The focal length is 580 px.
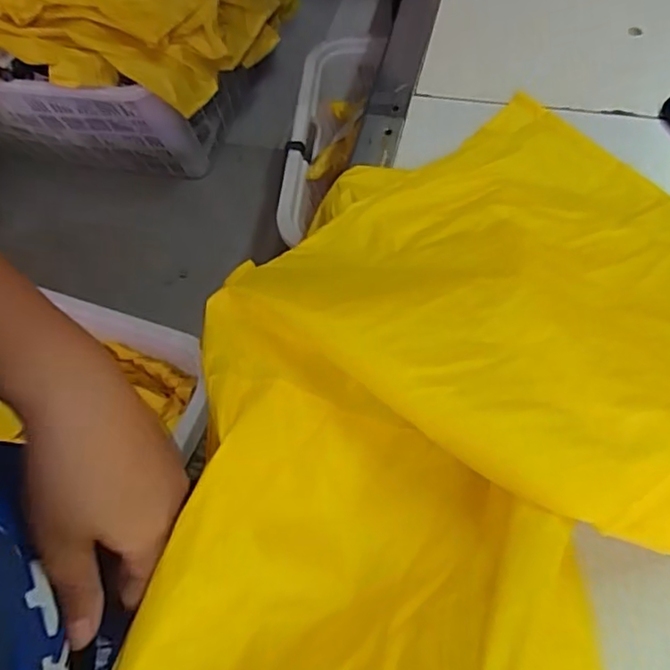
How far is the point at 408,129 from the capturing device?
598mm

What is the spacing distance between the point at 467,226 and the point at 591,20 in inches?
20.12

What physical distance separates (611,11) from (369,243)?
0.576 meters

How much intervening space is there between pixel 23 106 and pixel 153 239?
442 millimetres

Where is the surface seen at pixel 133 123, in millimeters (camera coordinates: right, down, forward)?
(-493, -533, 1461)

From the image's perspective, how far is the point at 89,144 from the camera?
5.330 ft

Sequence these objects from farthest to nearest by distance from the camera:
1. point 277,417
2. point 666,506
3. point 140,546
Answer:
point 277,417 > point 140,546 > point 666,506

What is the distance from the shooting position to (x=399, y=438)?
40.5 centimetres

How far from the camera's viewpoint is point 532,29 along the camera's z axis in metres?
0.772

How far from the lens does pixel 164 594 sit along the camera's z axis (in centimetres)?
31.9

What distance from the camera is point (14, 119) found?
1575 millimetres

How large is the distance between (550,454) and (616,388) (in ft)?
0.196

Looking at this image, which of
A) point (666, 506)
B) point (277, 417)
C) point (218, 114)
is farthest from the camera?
point (218, 114)

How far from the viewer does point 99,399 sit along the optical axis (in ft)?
1.079

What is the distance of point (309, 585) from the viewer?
1.115 feet

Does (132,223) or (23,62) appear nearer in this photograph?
(23,62)

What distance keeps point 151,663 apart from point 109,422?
113 millimetres

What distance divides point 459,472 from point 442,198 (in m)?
0.255

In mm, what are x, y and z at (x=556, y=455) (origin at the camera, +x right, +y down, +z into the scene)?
(118, 62, 304)

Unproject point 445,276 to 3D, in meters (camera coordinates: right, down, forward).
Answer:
(0.081, -0.044, 0.409)

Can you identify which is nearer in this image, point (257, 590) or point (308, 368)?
point (257, 590)

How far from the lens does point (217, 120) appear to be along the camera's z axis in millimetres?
1637

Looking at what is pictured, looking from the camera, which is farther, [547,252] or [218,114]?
[218,114]
